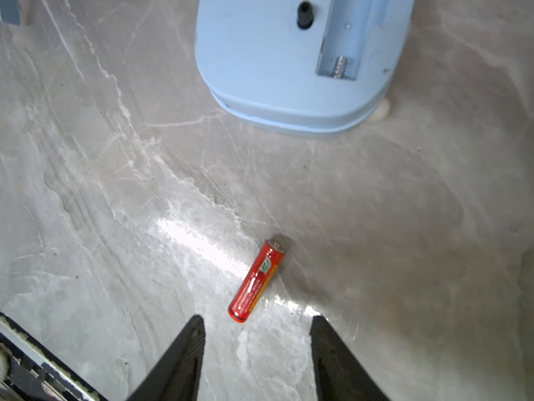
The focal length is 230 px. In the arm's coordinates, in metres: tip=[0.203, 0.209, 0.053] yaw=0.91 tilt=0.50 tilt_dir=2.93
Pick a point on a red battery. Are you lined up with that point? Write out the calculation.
Red battery: at (271, 254)
Spot straight below the gripper: (274, 286)
Error right in the image: about 0.000 m
Error up in the image: about 0.021 m
Image right, in the arm's axes = (cos(yaw), sin(yaw)) = (cos(0.91), sin(0.91)) = (0.614, 0.790)
Image up, in the arm's axes = (-sin(yaw), cos(yaw)) = (-0.790, 0.614)
Move = error right * image right + error up * image up = 0.000 * (0.614, 0.790) + 0.021 * (-0.790, 0.614) = (-0.017, 0.013) m
Goal = tip + move = (0.203, 0.209) + (-0.017, 0.013) = (0.186, 0.222) m
Length of the move = sqrt((-0.017)^2 + 0.013^2) = 0.021 m
Lined up (within 0.02 m)? 0.021 >= 0.02, so no
